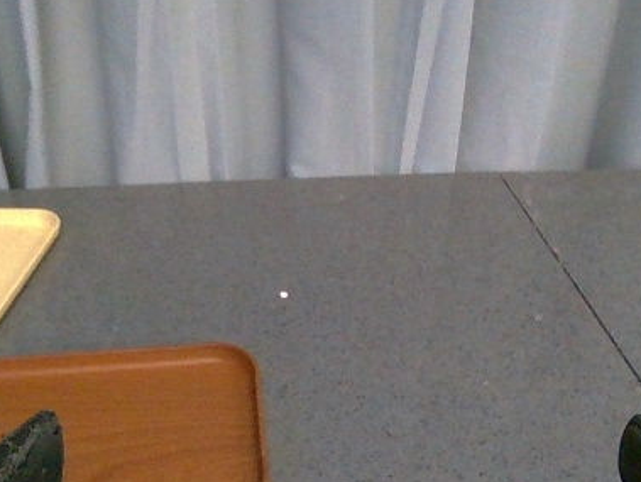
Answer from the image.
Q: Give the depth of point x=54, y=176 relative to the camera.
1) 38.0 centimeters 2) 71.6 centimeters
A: 2)
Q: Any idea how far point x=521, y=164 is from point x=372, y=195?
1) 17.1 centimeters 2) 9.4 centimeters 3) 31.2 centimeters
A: 1)
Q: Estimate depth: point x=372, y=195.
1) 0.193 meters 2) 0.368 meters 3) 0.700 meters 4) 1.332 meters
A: 3)
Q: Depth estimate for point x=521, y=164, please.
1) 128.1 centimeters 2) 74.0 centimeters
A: 2)
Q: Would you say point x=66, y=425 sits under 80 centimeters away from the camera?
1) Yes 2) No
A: 1)
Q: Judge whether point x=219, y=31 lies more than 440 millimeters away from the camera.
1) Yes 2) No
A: 1)
